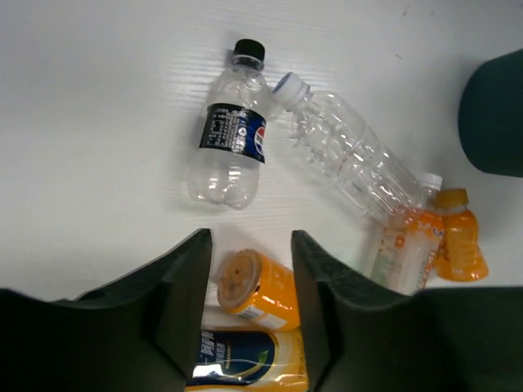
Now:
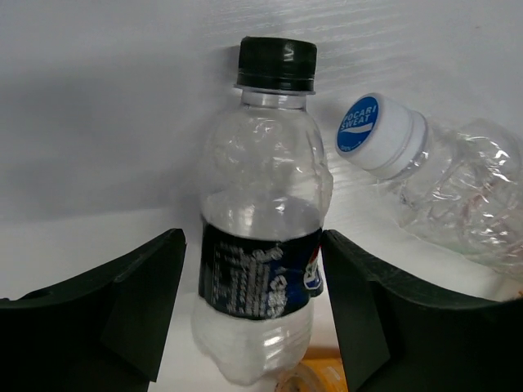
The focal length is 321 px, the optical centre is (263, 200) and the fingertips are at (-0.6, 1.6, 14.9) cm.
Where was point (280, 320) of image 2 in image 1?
[241, 157]
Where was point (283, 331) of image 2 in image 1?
[240, 169]
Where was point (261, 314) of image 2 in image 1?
[232, 147]
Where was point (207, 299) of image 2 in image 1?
[204, 145]
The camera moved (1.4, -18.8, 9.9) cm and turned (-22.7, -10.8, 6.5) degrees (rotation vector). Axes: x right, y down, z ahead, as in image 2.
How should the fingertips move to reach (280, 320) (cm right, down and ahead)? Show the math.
Match in image 1: (241, 157)
Lens distortion: small
Corrected for the turn = (241, 157) rotated by (22.7, 10.8, -6.5) degrees = (290, 11)
Parallax in y = 11 - 320 = -309 px
Pixels from centre = 11 - 200 = -189 px
Depth = (focal length * move down - pixels from centre * move ahead) / parallax = (321 * (-18.8) - (-189) * 9.9) / (-309) = (-6034.8 - (-1871.1)) / (-309) = -4163.7 / (-309) = 13.5 cm
Right of the camera = (x - centre x) * depth / focal length = (280 - 263) * 13.5 / 321 = 0.7 cm
Down from the camera = (y - centre y) * depth / focal length = (320 - 200) * 13.5 / 321 = 5.0 cm
Offset = (right, down, depth) - fingertips = (0.7, 5.0, 13.5) - (-0.6, 1.6, 14.9) = (1.3, 3.4, -1.4) cm
Is that point where the fingertips would close? maybe
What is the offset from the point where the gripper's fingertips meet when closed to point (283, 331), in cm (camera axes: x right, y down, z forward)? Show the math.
Match in image 1: (240, 169)
Lens distortion: small
Corrected for the turn = (240, 169) rotated by (22.7, 10.8, -6.5) degrees = (291, 27)
Parallax in y = 27 - 331 = -304 px
Pixels from centre = 27 - 200 = -173 px
Depth = (focal length * move down - pixels from centre * move ahead) / parallax = (321 * (-18.8) - (-173) * 9.9) / (-304) = (-6034.8 - (-1712.7)) / (-304) = -4322.1 / (-304) = 14.2 cm
Right of the camera = (x - centre x) * depth / focal length = (283 - 263) * 14.2 / 321 = 0.9 cm
Down from the camera = (y - centre y) * depth / focal length = (331 - 200) * 14.2 / 321 = 5.8 cm
Offset = (right, down, depth) - fingertips = (0.9, 5.8, 14.2) - (-0.6, 1.6, 14.9) = (1.5, 4.2, -0.7) cm
Is that point where the fingertips would close? no
